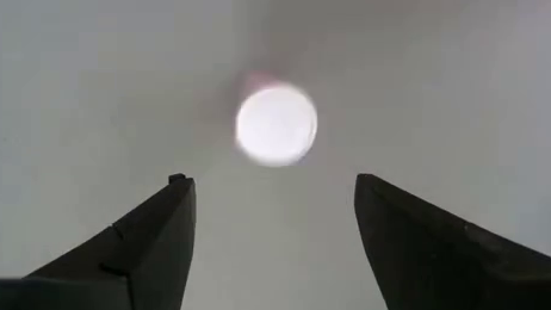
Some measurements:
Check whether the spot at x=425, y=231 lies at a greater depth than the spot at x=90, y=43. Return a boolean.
false
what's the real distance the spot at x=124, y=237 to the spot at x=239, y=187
12.4 cm
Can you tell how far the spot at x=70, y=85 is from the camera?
17.7 cm
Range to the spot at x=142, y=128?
18.4 cm
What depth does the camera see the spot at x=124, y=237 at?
6.9 cm
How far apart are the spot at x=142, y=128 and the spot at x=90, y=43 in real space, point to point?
4.6 cm
